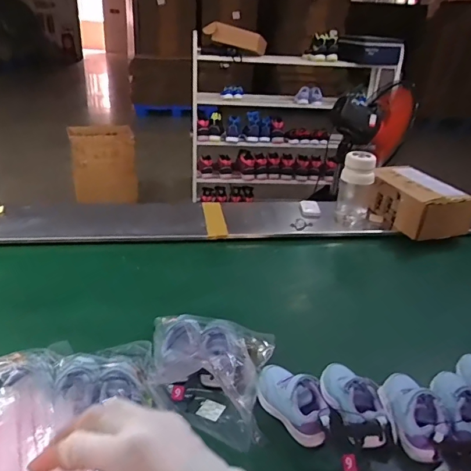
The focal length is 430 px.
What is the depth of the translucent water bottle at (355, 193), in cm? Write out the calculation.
Edge pixels: (363, 151), (345, 226)
Physical span parallel to the image plane ≈ 24.3 cm
Apparent span = √((363 - 345)² + (226 - 151)²) = 77 px
Distance = focal length × physical span / apparent span = 430 × 24.3 / 77 = 135.7 cm
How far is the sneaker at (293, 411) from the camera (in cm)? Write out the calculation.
Edge pixels: (260, 372), (325, 438)
Physical span parallel to the image plane ≈ 15.2 cm
Apparent span = √((325 - 260)² + (438 - 372)²) = 93 px
Distance = focal length × physical span / apparent span = 430 × 15.2 / 93 = 70.3 cm
